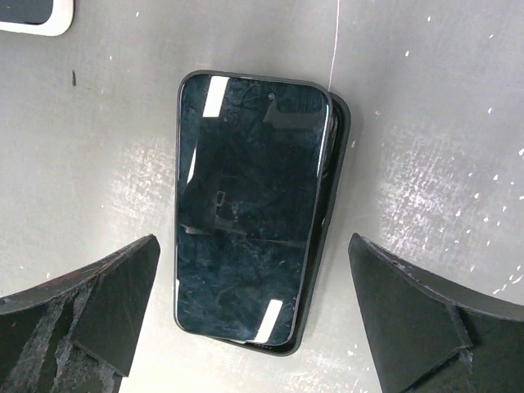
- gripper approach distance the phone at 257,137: 4 centimetres
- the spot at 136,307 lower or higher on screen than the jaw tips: lower
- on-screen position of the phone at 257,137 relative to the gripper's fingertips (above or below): above
